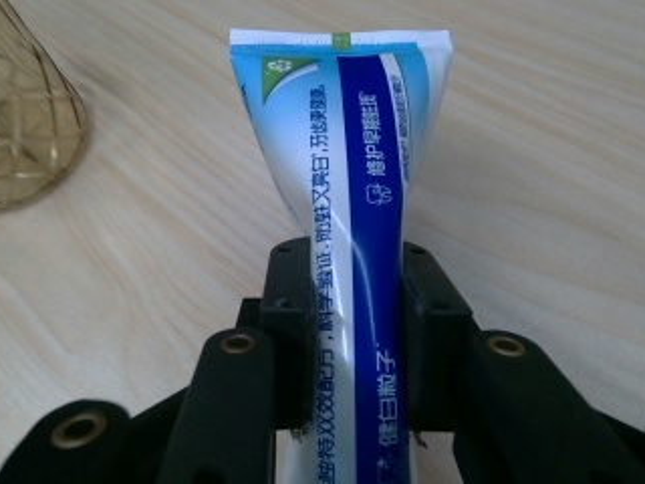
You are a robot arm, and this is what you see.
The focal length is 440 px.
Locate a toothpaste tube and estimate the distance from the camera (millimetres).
351,130, 87 mm
